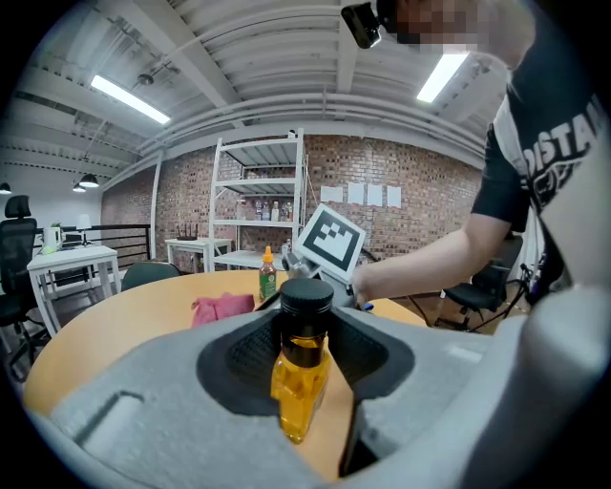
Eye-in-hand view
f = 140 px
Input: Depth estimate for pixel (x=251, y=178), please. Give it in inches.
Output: Approx. 78.3 in.
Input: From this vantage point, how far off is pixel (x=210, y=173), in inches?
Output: Approx. 80.3 in.
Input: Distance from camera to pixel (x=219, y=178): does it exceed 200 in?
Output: Nope.
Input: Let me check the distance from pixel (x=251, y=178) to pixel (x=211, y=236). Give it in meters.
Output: Approx. 1.083 m.
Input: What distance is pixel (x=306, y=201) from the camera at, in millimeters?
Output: Approx. 1939 mm.
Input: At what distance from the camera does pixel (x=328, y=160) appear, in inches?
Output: Approx. 73.2 in.
